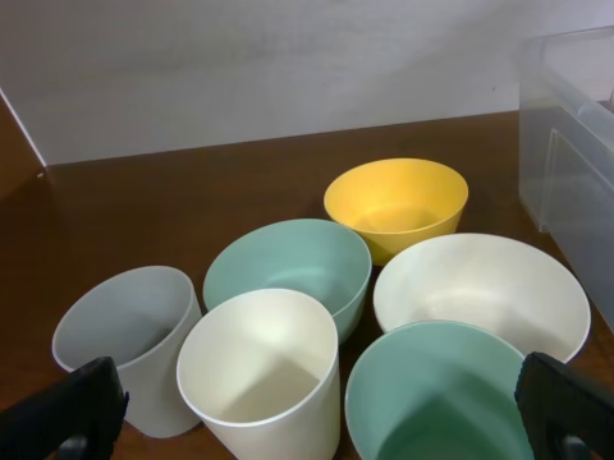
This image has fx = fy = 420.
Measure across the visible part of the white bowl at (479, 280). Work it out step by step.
Physical span: about 11.9 cm
Edge pixels: (381, 273), (589, 309)
Span in the image = sqrt((589 - 381)^2 + (309 - 273)^2) = 211 px
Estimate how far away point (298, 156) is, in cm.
55.3
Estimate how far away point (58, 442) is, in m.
0.07
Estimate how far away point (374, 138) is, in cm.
56.1
